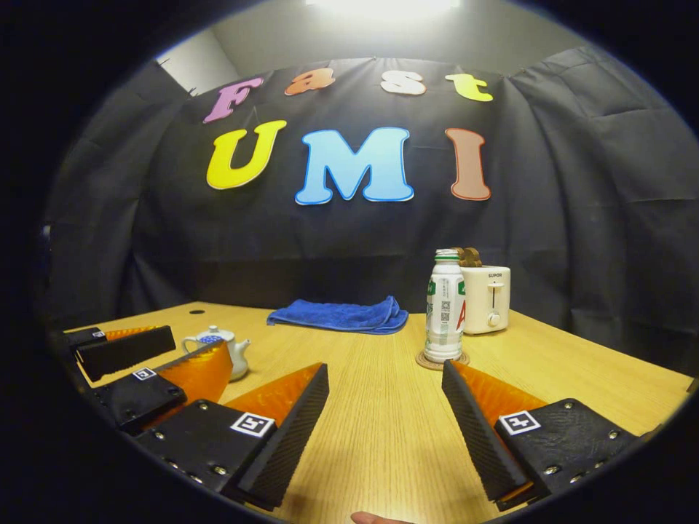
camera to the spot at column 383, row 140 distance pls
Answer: 66.4 cm
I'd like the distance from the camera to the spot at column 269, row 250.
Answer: 70.2 cm
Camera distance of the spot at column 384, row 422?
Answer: 19.0 cm
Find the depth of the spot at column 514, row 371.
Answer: 24.6 cm
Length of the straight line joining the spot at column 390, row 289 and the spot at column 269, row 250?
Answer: 40.1 cm
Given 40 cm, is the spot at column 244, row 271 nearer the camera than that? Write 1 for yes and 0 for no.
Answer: 0
